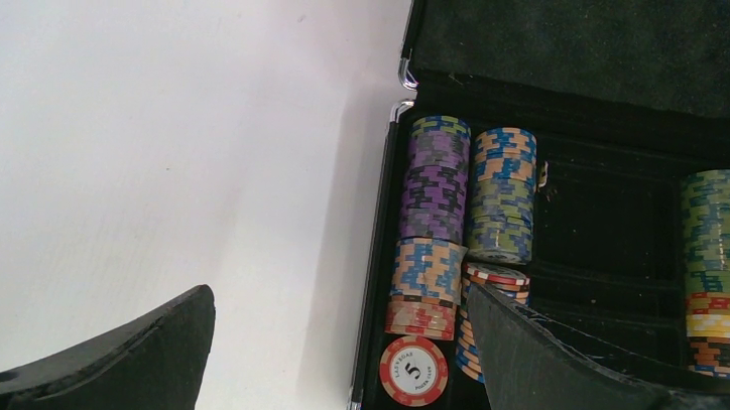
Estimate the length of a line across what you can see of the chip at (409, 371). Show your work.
Physical span ≈ 4.0 cm
Edges: (379, 371), (448, 371)
Span in the image = 448 - 379 = 69 px
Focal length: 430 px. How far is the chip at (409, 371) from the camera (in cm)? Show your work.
Depth = focal length × physical span / span in the image = 430 × 4.0 / 69 = 24.9 cm
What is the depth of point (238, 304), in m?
0.28
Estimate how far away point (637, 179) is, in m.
0.30
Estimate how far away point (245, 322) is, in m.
0.28
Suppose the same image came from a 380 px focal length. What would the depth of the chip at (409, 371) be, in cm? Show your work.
Depth = focal length × physical span / span in the image = 380 × 4.0 / 69 = 22.0 cm
